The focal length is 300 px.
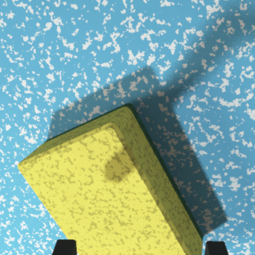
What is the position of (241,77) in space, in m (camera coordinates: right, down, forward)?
(0.064, -0.028, 0.165)

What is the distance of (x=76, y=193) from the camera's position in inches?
7.20

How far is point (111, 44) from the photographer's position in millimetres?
179

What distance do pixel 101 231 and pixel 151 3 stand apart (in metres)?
0.138

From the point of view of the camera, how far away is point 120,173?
0.168 m

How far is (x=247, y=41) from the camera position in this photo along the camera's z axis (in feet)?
0.515

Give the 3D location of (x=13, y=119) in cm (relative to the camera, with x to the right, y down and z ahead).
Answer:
(-8.0, -0.6, 22.0)

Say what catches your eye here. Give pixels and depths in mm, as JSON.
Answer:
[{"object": "sponge", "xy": [117, 202], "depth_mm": 177}]

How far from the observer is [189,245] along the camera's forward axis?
0.183 meters

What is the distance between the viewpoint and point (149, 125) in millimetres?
192

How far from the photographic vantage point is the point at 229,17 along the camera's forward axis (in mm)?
155

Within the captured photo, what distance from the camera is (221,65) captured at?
16.6 centimetres
